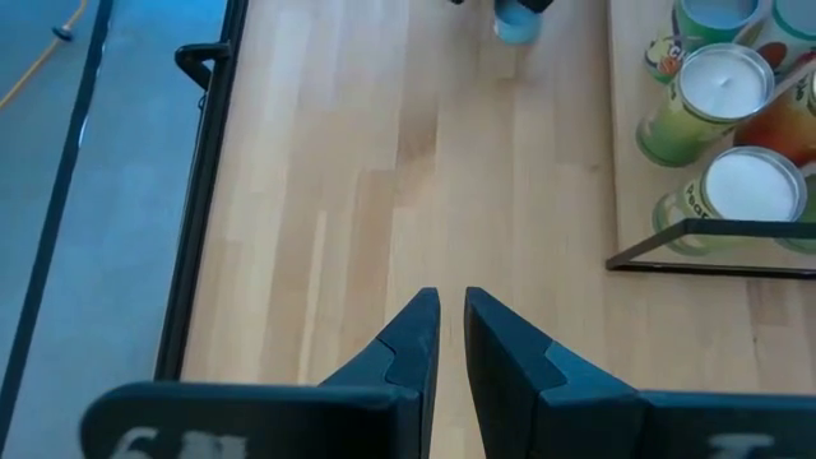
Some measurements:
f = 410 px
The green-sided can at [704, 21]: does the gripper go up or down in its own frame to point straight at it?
up
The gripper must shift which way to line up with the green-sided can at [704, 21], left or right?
right
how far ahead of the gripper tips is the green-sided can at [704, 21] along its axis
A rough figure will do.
0.30 m
